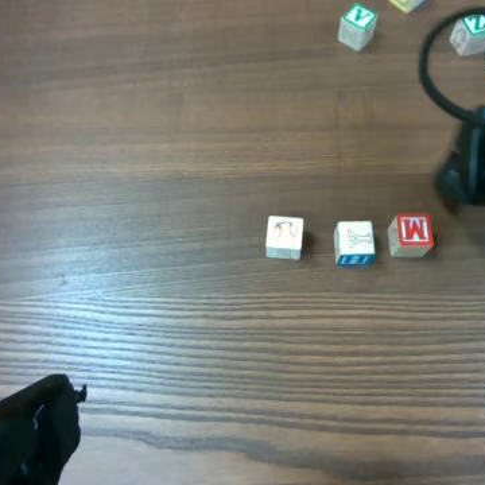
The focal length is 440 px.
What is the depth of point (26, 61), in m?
0.473
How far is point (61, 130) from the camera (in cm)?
44.3
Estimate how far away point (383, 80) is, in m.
0.471
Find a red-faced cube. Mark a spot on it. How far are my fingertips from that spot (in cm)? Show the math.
Where the fingertips would meet: pixel (286, 398), depth ≈ 9.5 cm
Red-faced cube: pixel (411, 229), depth ≈ 37.7 cm
Ahead = object depth − fingertip depth = 37.7 − 9.5 = 28.2 cm
Right of the fingertips ≈ 10.5 cm
Down from the fingertips ≈ -4.6 cm
Total distance = √(ahead² + right² + down²) = √(28.2² + 10.5² + (-4.6)²) = 30.4 cm
